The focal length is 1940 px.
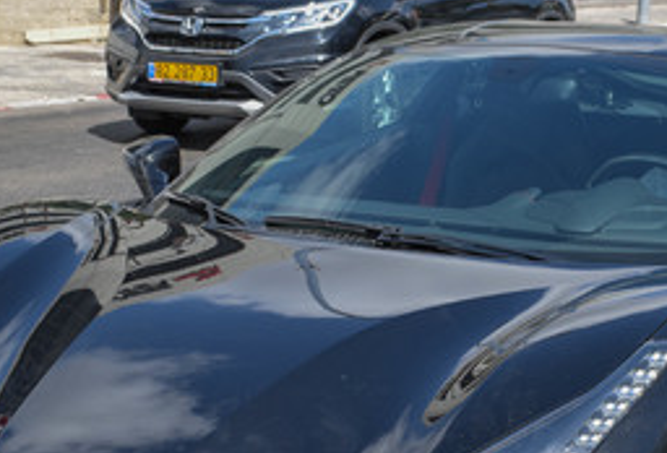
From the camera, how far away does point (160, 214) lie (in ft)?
16.0

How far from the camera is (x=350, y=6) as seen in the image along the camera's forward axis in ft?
44.0

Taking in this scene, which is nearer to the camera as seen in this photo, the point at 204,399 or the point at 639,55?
the point at 204,399

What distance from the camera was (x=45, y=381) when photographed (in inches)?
152

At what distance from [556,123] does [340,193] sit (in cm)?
58

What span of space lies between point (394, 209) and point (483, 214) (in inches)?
8.6

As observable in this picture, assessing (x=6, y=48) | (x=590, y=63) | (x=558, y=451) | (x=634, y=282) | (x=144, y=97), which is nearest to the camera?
(x=558, y=451)

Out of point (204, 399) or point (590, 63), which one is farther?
point (590, 63)

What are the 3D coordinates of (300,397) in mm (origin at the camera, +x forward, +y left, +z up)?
(3704, 63, -327)

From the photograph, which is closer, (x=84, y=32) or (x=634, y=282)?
(x=634, y=282)

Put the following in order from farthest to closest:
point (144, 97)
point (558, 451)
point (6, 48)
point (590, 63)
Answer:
point (6, 48) → point (144, 97) → point (590, 63) → point (558, 451)

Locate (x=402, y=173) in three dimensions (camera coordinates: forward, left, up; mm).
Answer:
(4837, -172, 133)

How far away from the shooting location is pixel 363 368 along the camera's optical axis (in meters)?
3.78

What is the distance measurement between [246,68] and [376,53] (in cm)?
758

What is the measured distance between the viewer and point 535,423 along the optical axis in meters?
3.57

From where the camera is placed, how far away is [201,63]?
13160 mm

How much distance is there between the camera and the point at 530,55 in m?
5.16

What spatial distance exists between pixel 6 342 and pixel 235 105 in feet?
29.6

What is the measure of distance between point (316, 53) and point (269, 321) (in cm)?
922

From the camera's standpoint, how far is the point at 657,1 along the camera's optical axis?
33425 millimetres

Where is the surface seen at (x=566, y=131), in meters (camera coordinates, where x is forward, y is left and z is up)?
(4.86, -0.58, 0.24)

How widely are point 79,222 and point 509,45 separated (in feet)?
4.29

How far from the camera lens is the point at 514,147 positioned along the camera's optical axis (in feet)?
15.8
